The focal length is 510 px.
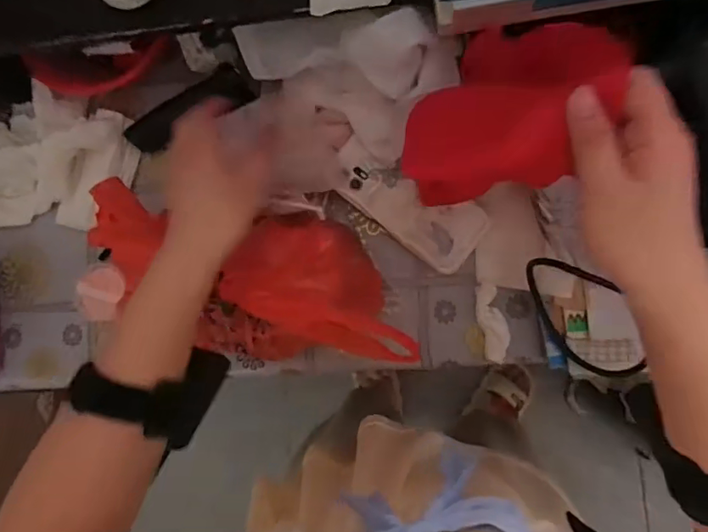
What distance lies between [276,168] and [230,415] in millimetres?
932

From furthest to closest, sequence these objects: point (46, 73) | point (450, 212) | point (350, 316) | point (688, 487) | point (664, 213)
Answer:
point (46, 73)
point (450, 212)
point (350, 316)
point (688, 487)
point (664, 213)

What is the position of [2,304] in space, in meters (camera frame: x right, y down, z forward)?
(-0.396, 0.043, 0.591)

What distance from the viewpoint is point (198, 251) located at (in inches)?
13.52

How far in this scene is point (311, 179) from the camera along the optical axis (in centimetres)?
50.8

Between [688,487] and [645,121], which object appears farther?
[688,487]

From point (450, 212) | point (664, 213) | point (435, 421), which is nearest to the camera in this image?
point (664, 213)

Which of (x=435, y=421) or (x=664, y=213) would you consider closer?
(x=664, y=213)

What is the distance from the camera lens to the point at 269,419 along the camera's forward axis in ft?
4.27

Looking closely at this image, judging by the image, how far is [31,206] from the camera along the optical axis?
0.58 metres

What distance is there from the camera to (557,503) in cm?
45.1

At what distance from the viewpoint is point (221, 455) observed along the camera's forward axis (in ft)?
4.14

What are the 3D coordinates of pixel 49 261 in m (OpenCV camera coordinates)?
(-0.348, -0.006, 0.596)

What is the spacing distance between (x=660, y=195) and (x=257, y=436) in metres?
1.21

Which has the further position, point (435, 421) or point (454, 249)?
point (435, 421)

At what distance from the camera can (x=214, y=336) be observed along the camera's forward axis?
497 mm

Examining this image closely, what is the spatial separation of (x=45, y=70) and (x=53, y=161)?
0.365 ft

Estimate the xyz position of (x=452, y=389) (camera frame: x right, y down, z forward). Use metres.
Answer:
(0.233, 0.289, 1.213)

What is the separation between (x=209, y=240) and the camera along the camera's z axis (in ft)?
1.14

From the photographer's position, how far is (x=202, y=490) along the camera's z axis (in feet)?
4.05

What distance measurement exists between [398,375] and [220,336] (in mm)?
815

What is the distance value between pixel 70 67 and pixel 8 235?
0.20m

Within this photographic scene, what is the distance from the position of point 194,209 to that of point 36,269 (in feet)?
1.20
